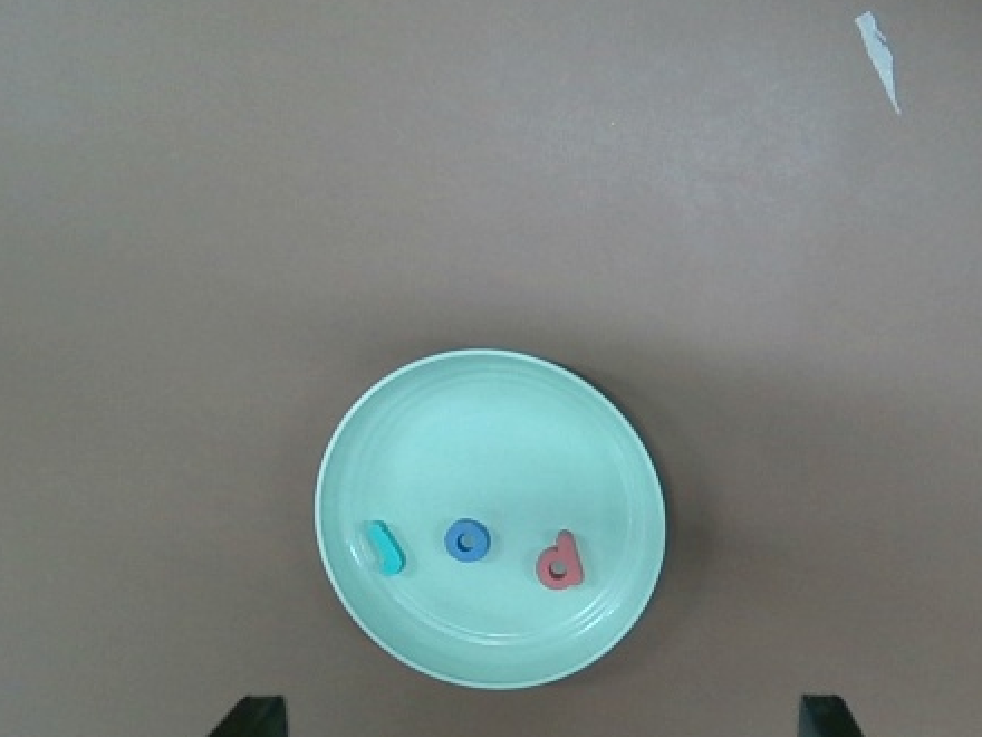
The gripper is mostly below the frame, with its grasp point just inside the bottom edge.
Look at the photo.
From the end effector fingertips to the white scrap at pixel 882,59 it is 15.7 inches.
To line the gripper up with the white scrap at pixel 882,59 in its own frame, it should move 6.2 inches to the right and 8.2 inches up.
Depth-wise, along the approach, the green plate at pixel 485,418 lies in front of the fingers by 13.1 inches.
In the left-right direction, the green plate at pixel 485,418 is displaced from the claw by 2.2 inches to the left.
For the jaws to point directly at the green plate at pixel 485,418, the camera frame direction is up.
